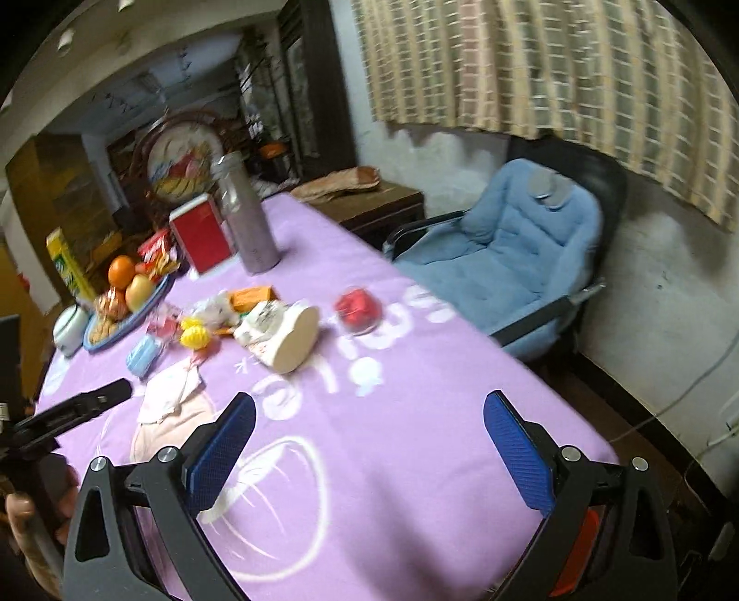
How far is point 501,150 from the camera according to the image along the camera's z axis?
81.9 centimetres

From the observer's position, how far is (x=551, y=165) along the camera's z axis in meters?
0.554

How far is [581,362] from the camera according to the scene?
0.930 metres

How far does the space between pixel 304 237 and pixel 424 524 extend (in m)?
0.515

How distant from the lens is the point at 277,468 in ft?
0.732

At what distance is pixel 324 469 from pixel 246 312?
9.74 inches

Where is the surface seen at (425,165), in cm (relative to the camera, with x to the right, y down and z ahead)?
(26.6, -72.7, 123.3)

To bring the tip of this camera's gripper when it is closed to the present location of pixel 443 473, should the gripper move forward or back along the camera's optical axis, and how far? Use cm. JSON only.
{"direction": "forward", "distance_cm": 6.7}

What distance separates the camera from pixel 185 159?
0.479 meters

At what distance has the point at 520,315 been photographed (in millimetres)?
669

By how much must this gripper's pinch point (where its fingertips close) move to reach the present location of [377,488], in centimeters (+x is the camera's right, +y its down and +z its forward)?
(0.4, 10.2, 6.9)

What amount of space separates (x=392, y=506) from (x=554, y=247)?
67.8cm

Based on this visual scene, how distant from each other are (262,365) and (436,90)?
1070 millimetres

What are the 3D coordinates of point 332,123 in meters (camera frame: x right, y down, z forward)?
(-0.241, -1.213, 1.499)

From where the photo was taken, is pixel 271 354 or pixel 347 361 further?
pixel 347 361

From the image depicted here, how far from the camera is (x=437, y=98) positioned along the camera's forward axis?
2.702 feet

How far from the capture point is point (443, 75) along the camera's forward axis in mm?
690

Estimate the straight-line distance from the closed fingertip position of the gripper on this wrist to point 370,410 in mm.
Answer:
135

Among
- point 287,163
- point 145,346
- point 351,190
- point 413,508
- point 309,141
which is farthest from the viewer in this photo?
point 287,163

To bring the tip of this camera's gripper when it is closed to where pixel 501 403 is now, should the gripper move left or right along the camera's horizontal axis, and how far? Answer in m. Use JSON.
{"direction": "right", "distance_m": 0.048}

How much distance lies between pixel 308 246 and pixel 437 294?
42.9 centimetres

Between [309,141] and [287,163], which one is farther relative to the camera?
[287,163]

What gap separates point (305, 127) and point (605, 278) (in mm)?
1918

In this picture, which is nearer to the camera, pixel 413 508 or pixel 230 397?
pixel 413 508

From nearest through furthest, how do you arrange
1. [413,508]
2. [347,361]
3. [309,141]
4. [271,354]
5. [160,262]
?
[413,508] < [271,354] < [347,361] < [160,262] < [309,141]

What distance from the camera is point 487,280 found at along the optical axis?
2.591 ft

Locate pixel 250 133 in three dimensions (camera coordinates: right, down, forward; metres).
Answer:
(-1.692, -2.548, 3.135)
